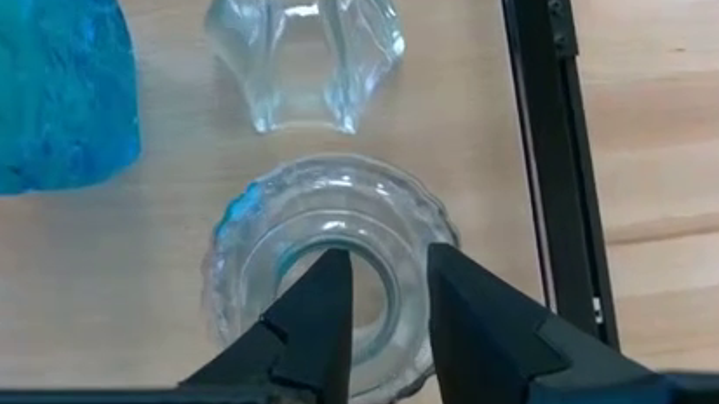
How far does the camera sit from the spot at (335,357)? 0.069 m.
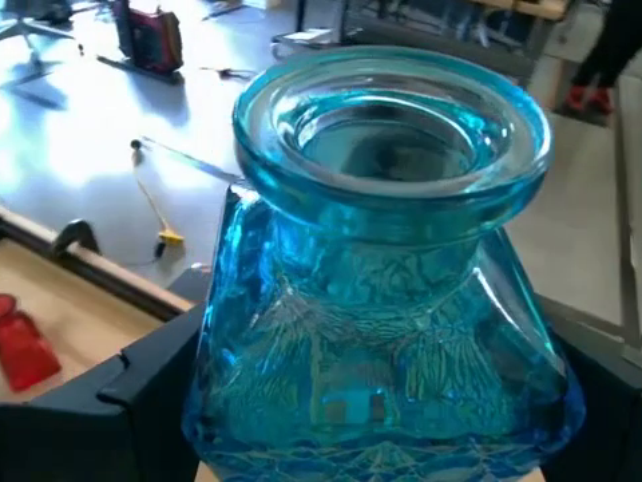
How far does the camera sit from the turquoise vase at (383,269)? 0.071 m.
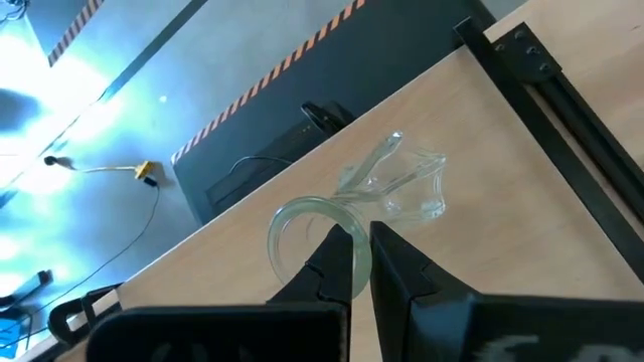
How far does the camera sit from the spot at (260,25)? 1.484 m.
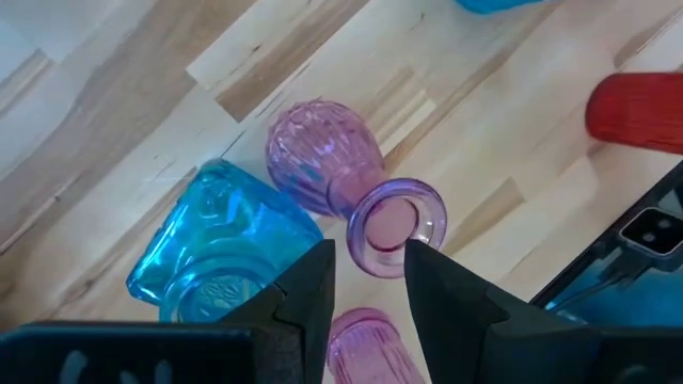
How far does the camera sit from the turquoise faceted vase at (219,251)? 0.135 m.
